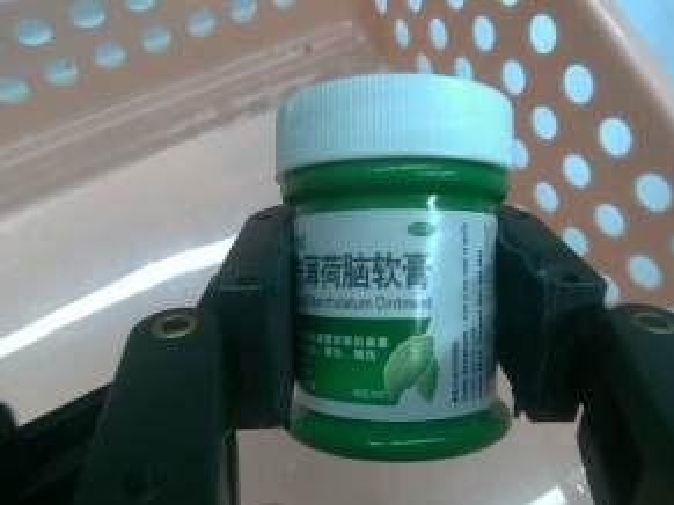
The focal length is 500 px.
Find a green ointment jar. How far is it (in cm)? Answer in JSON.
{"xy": [392, 140], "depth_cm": 6.8}
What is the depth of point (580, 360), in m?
0.07
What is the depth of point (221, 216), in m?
0.17
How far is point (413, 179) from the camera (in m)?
0.07
